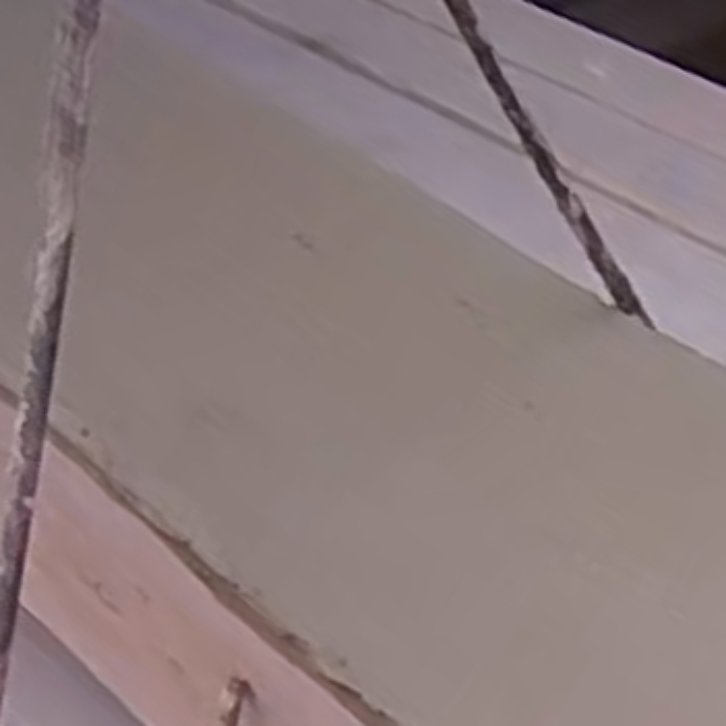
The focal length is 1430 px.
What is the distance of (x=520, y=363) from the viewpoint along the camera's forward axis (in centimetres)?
36.4

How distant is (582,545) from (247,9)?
86.2 cm

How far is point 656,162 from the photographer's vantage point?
1.048 meters

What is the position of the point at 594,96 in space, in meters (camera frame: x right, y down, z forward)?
(0.175, -0.201, 1.113)

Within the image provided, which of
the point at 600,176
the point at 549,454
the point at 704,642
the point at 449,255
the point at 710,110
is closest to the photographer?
the point at 704,642

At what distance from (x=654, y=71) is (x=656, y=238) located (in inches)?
12.47

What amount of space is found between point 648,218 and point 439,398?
0.620 metres

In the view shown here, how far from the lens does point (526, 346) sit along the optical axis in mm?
368

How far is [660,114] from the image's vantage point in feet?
3.636

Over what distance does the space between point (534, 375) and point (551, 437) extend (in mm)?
23

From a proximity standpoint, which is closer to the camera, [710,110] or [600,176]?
[600,176]

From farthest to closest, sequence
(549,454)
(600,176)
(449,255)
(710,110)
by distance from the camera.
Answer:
1. (710,110)
2. (600,176)
3. (449,255)
4. (549,454)

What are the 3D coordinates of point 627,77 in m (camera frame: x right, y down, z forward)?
(0.210, -0.226, 1.169)

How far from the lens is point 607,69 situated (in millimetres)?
1165

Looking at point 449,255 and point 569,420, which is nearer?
point 569,420

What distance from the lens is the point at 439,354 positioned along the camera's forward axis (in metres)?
0.367

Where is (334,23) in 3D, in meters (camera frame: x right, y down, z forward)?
(-0.024, -0.276, 1.201)

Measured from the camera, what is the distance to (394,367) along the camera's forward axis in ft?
1.201

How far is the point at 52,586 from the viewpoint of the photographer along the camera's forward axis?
1.266ft

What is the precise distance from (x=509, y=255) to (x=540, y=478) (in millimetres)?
85

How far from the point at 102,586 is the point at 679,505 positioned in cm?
14.1

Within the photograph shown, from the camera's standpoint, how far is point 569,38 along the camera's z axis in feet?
4.033
